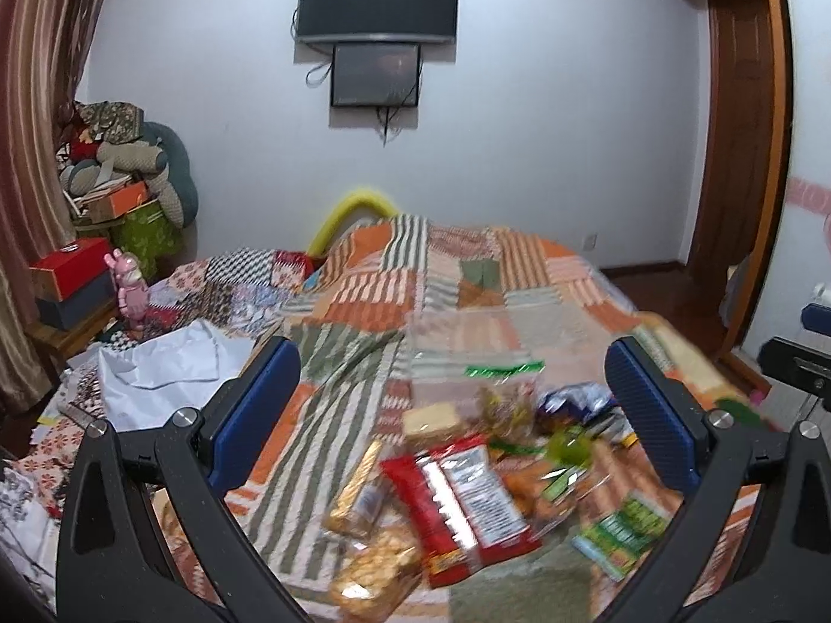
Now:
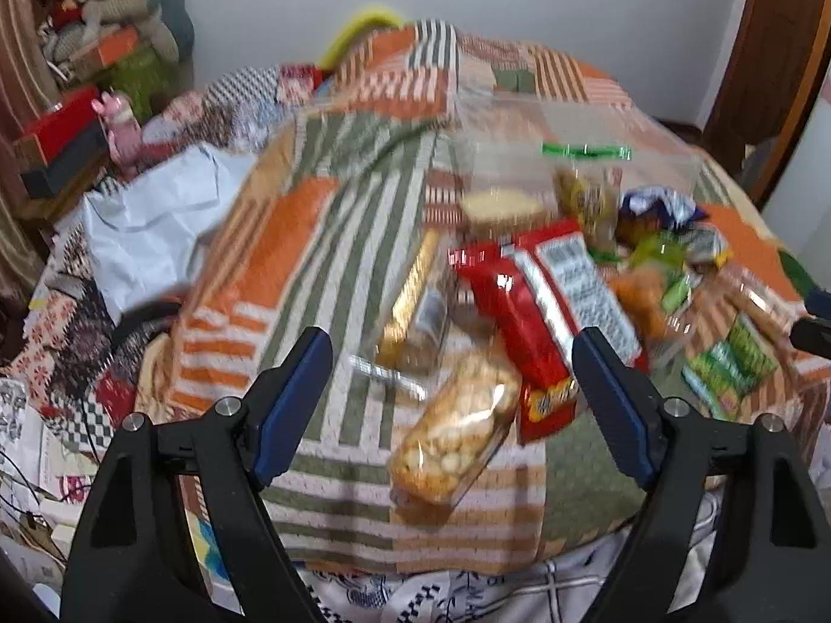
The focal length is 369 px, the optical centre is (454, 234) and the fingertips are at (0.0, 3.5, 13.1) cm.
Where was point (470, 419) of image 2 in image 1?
[380, 569]
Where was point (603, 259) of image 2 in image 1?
[523, 452]
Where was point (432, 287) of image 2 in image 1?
[370, 483]
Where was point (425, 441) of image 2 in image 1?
[351, 578]
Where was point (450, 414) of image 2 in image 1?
[368, 564]
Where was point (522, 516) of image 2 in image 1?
out of view
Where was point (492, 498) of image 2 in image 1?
[409, 620]
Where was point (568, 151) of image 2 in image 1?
[488, 371]
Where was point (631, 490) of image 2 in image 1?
out of view
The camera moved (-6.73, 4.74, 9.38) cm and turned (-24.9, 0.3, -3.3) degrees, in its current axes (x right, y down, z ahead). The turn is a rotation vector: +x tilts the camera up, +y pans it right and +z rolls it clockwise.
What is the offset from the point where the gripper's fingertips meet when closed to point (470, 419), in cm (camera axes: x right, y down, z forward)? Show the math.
Match in image 1: (380, 569)
Lens distortion: too large to triangulate
Depth ≈ 14.8 cm
Right of the camera ≈ 0.7 cm
Down from the camera ≈ 8.2 cm
From the fingertips = (right, down, depth) − fingertips = (0.7, 8.2, 14.8) − (0.0, 3.5, 13.1) = (0.7, 4.7, 1.7) cm
Is that point where the fingertips would close? no
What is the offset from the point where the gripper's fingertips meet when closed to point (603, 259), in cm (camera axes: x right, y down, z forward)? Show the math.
Match in image 1: (523, 452)
Lens distortion: large, but it has little effect on this depth
Without the rotation = (523, 452) rotated by (24.9, -0.3, 3.3) degrees = (505, 274)
Parallax in x = 505 − 603 = -98 px
Pixels from centre = 505 − 454 = 51 px
Depth = (focal length × move right − pixels from centre × move ahead) / parallax = (369 × (-6.73) − 51 × 9.38) / (-98) = (-2483.37 − 478.38) / (-98) = -2961.75 / (-98) = 30.2 cm
Right of the camera ≈ 13.0 cm
Down from the camera ≈ 2.2 cm
From the fingertips = (right, down, depth) − fingertips = (13.0, 2.2, 30.2) − (0.0, 3.5, 13.1) = (13.0, -1.3, 17.1) cm
Is that point where the fingertips would close? no
